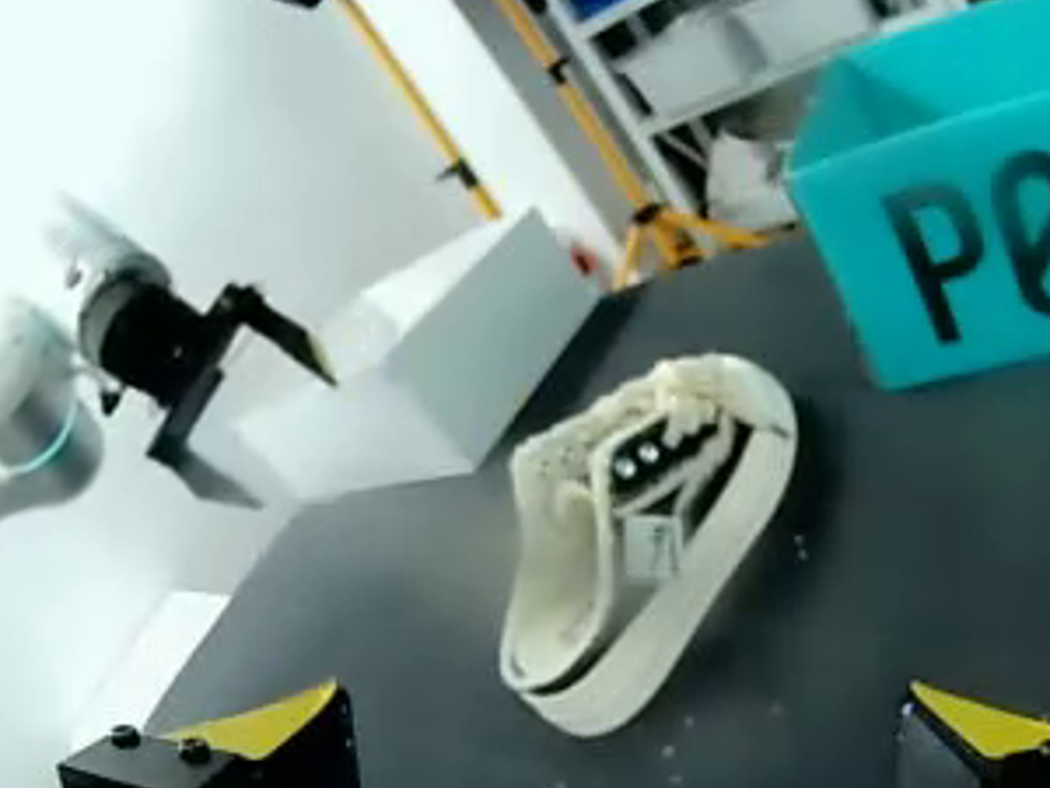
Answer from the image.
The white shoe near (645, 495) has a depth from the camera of 378 millimetres.
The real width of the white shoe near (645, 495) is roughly 135 millimetres.
